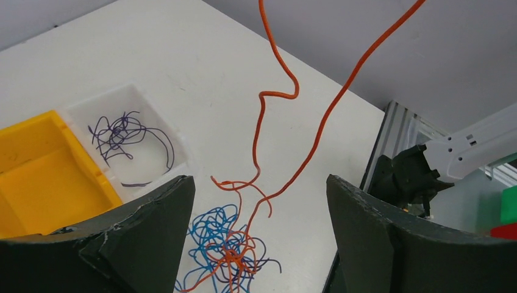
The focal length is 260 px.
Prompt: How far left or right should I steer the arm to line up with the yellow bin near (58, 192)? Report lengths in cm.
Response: Close to 29.7 cm to the left.

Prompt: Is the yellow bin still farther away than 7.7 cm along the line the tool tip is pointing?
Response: Yes.

